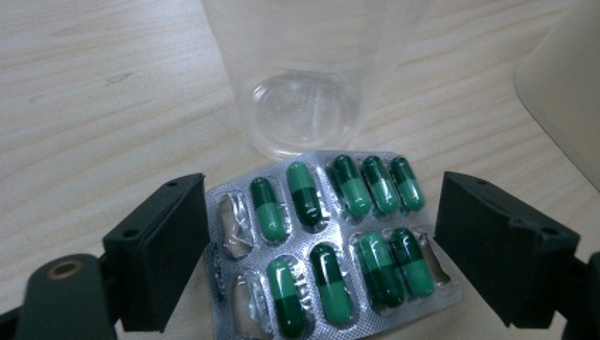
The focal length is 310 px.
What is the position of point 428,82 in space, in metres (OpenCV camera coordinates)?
(0.059, -0.041, 0.142)

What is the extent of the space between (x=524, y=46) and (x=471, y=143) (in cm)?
7.4

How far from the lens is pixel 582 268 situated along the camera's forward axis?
0.198ft

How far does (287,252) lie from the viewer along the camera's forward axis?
9.5cm

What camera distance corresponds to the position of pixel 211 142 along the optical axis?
12.2 cm

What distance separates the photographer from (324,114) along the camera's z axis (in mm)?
131

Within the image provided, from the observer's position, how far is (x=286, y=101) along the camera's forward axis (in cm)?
13.3

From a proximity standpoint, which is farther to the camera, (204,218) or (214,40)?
(214,40)

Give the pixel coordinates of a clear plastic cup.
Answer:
(312, 78)

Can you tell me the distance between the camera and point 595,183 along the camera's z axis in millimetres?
122

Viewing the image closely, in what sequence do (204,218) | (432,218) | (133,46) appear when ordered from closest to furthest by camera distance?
(204,218) → (432,218) → (133,46)

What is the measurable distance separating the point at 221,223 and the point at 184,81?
72mm

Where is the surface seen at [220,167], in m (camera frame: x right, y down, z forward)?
(-0.030, -0.001, 0.117)

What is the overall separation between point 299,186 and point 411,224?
0.127ft

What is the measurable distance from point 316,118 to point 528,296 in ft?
0.300

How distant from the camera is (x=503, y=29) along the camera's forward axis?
0.162 m

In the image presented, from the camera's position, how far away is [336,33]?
15.3 cm

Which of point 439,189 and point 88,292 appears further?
point 439,189
